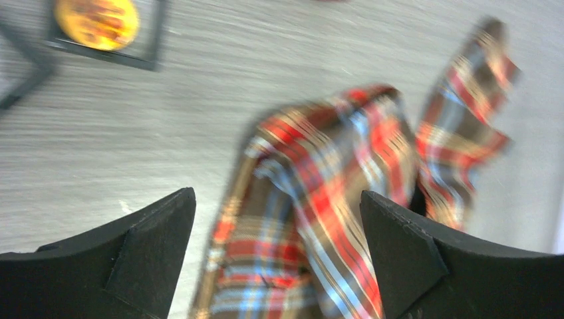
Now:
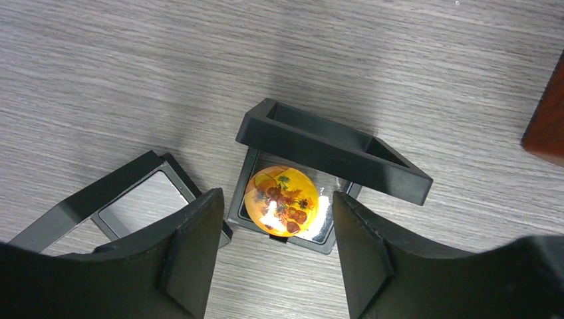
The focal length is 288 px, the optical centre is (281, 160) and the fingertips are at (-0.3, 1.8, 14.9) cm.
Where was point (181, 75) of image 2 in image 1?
out of view
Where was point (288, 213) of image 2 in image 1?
[104, 21]
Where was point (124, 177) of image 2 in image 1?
out of view
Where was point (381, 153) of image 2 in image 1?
out of view
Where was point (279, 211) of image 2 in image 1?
[94, 20]
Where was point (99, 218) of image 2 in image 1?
out of view
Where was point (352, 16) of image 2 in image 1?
out of view
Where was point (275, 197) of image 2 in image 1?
[87, 8]
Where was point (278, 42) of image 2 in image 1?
out of view
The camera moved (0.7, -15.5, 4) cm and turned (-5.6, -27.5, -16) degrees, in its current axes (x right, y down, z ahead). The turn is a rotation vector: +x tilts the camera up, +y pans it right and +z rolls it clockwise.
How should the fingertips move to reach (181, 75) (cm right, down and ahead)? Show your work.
In image 1: out of view, so can't triangulate
Depth by eye ≈ 16.1 cm
Right of the camera = (x − centre x) × depth / focal length = (181 − 281) × 16.1 / 288 = -5.6 cm
Down from the camera = (y − centre y) × depth / focal length = (75 − 160) × 16.1 / 288 = -4.8 cm
From the fingertips = (right, down, depth) − fingertips = (-5.6, -4.8, 16.1) − (-0.3, 1.8, 14.9) = (-5.3, -6.6, 1.2) cm
If I closed now, would that point be between the fingertips? no
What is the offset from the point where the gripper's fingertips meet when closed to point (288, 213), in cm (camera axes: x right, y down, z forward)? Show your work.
In image 1: (104, 21)
Lens distortion: small
Corrected for the turn = (104, 21) rotated by (5.6, 27.5, 16) degrees = (298, -18)
Disparity in y = -18 − 213 = -231 px
Pixels from centre = -18 − 160 = -178 px
Depth = (focal length × move down − pixels from centre × move ahead) / disparity = (288 × (-15.5) − (-178) × 4) / (-231) = (-4464 − (-712)) / (-231) = -3752 / (-231) = 16.2 cm
Right of the camera = (x − centre x) × depth / focal length = (288 − 281) × 16.2 / 288 = 0.4 cm
Down from the camera = (y − centre y) × depth / focal length = (213 − 160) × 16.2 / 288 = 3.0 cm
From the fingertips = (right, down, depth) − fingertips = (0.4, 3.0, 16.2) − (-0.3, 1.8, 14.9) = (0.7, 1.2, 1.3) cm
If I closed now, would that point be between the fingertips? maybe
